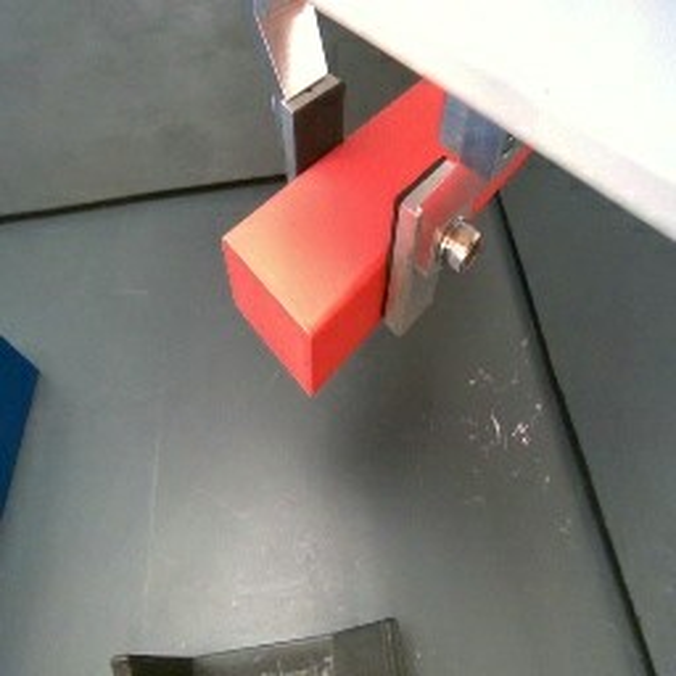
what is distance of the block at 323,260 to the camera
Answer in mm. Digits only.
128
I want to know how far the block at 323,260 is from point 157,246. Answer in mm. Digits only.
235
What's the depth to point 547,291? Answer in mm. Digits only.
267
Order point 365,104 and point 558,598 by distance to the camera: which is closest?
point 558,598
